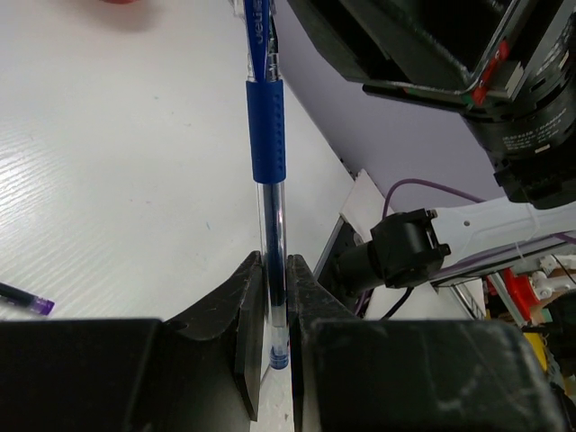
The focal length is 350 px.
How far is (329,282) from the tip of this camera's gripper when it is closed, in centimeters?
33.0

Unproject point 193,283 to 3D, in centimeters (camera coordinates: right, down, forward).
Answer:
(-8.8, 5.6, 31.9)

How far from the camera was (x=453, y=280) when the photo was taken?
2.474 feet

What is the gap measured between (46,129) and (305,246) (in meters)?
0.31

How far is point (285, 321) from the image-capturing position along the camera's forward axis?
0.440 ft

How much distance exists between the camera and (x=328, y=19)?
0.10m

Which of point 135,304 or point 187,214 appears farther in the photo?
point 187,214

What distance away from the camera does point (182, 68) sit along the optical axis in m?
0.43

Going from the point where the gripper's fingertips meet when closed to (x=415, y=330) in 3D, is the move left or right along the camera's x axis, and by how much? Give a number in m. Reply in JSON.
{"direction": "right", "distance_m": 0.018}

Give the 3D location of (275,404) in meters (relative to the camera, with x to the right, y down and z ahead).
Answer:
(-0.014, 0.175, 0.334)

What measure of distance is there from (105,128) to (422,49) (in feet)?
0.98

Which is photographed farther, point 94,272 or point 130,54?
point 130,54

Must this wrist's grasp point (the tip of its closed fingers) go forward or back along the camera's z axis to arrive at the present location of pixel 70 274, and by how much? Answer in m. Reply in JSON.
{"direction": "forward", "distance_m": 0.097}

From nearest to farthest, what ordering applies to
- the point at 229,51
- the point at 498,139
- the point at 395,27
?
1. the point at 395,27
2. the point at 498,139
3. the point at 229,51

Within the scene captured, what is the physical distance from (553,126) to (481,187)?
0.55 m

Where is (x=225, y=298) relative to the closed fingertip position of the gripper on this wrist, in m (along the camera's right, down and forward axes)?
(-0.011, 0.004, -0.056)

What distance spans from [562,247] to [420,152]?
0.30 meters

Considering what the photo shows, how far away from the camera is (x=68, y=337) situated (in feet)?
0.11

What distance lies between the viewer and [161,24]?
42.8cm

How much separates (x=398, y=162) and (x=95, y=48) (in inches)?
21.54

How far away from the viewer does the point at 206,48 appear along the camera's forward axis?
481 millimetres

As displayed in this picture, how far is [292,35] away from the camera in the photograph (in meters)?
0.65

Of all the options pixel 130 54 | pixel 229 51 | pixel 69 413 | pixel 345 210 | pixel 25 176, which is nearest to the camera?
pixel 69 413

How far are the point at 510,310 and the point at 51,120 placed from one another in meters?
1.47

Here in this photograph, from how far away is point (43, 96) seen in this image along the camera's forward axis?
281mm

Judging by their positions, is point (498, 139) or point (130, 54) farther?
point (130, 54)

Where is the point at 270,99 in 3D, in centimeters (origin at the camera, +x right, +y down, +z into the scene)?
(-0.5, -3.3, 9.5)
